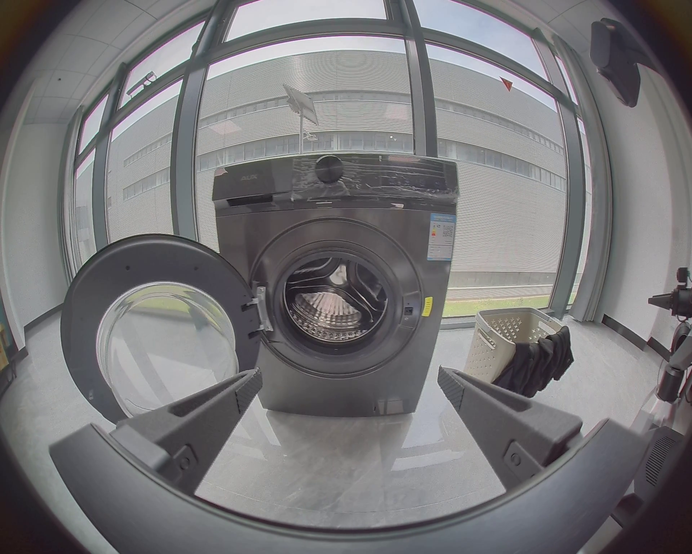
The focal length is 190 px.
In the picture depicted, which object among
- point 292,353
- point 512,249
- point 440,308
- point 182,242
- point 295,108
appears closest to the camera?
point 182,242

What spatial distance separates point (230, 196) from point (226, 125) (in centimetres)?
103.4

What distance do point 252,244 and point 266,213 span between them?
81 millimetres

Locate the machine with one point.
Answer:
[337,289]

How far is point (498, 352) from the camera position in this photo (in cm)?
49.7

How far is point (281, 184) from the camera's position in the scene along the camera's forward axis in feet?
1.195

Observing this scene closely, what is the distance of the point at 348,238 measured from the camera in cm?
40.5

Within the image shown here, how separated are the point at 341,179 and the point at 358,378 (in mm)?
538

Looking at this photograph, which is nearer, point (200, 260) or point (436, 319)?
point (200, 260)

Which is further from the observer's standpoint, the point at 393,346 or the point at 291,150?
the point at 291,150

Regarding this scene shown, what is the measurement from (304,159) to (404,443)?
34.53 inches

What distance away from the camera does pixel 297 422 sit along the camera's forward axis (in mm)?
573

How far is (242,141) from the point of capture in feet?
2.929

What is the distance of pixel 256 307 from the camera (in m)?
0.435

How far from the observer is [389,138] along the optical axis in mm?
880

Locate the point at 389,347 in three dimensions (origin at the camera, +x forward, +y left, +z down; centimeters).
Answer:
(49.3, -12.4, 19.8)

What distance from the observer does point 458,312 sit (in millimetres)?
1198

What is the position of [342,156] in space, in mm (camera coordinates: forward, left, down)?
(355, 5, -255)
